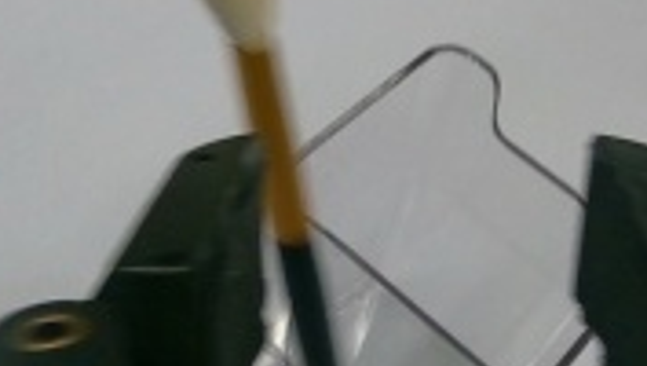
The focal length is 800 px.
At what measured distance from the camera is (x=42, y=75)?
0.284m

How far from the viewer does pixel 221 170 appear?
10.1 centimetres

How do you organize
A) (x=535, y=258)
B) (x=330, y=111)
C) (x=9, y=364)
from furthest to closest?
(x=330, y=111) > (x=535, y=258) > (x=9, y=364)

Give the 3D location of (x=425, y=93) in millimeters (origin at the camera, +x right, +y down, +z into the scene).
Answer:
(21, -18, 166)

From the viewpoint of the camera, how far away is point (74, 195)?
0.257 metres

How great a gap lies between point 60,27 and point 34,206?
78 mm

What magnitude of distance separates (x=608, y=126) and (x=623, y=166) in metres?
0.211

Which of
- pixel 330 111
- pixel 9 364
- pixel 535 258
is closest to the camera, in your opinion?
pixel 9 364

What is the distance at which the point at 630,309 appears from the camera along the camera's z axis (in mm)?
90

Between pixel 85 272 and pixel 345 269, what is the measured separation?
0.079m

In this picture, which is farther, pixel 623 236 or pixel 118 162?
pixel 118 162

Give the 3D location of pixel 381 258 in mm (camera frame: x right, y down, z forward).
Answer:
(19, 24, 252)

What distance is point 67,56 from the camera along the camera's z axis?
290 mm

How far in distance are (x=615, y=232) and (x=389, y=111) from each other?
0.242 feet

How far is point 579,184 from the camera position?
27.4 cm

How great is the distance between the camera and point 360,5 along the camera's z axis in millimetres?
319

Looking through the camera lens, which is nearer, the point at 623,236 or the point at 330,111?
the point at 623,236

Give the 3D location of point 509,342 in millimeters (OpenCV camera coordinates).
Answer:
(57, 49, 239)

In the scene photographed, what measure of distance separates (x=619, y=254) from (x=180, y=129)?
20.3 cm

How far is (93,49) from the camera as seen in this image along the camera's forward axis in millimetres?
293

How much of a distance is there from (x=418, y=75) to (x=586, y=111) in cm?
15.7

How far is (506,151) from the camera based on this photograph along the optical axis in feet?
0.920
